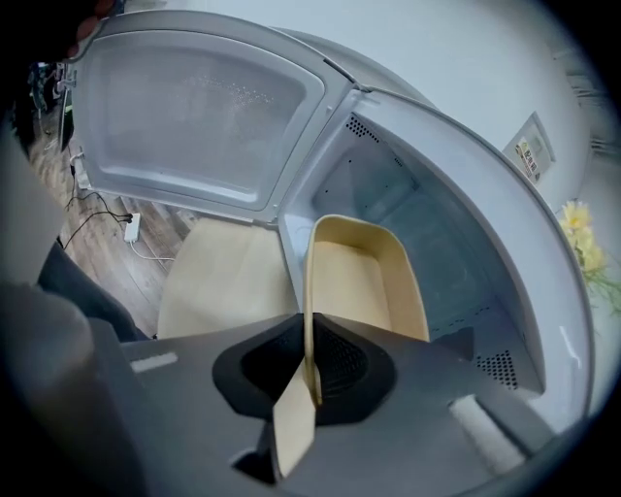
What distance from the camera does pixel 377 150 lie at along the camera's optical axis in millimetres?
188

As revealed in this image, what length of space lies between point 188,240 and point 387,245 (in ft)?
0.884

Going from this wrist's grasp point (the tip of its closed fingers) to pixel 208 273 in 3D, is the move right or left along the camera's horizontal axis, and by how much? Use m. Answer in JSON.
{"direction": "left", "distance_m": 0.132}

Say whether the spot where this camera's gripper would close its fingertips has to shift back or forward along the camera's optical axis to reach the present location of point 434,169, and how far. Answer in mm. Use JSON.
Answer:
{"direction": "back", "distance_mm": 31}

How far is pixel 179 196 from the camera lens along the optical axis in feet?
0.550

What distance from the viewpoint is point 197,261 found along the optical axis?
0.564 feet

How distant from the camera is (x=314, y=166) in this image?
0.184 meters

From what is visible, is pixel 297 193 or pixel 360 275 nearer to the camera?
pixel 360 275

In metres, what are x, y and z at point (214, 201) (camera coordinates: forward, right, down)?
(0.194, -0.145, -0.066)

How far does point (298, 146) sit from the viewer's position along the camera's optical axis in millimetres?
160

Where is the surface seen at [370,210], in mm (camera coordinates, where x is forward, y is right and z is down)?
(344, 146, -86)

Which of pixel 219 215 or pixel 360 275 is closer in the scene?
pixel 360 275

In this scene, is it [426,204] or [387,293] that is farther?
[426,204]

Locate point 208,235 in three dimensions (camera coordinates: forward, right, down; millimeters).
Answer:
(200, -159, -15)

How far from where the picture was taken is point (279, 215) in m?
0.248

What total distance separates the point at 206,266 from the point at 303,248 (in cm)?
14.3

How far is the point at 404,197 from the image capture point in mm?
311

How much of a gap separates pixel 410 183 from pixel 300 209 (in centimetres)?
25.3

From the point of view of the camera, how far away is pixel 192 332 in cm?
12.5

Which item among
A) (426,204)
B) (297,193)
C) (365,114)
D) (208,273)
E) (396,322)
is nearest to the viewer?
(365,114)

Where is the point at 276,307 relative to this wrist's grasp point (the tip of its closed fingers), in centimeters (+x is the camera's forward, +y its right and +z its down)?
(8.9, -4.3, 3.6)

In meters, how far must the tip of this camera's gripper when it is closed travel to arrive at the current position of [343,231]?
0.092

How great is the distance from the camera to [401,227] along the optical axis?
12.76 inches

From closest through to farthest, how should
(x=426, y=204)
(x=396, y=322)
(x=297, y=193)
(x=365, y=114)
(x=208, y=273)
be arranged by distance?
(x=365, y=114) < (x=396, y=322) < (x=208, y=273) < (x=297, y=193) < (x=426, y=204)

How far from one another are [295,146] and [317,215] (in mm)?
141

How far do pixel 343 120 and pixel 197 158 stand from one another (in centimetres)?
18.7

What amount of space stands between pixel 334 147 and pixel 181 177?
0.698 ft
